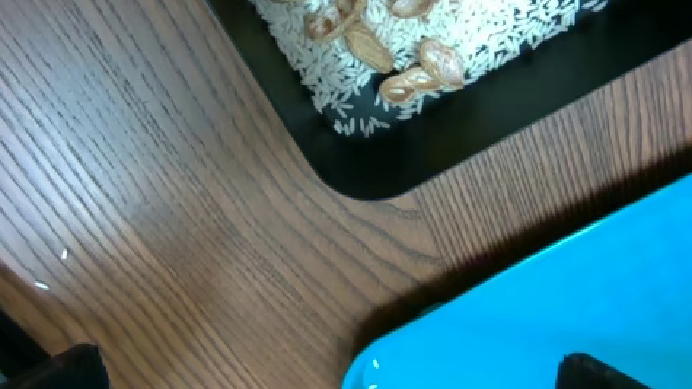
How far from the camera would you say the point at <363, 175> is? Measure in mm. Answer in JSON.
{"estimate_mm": 185}
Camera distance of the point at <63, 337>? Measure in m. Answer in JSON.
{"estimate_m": 0.23}
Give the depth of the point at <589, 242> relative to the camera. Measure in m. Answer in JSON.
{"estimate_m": 0.24}
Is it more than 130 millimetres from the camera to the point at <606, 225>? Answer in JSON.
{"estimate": true}
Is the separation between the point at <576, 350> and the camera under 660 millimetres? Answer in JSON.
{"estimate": true}
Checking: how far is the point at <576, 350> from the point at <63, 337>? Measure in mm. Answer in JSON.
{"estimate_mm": 278}
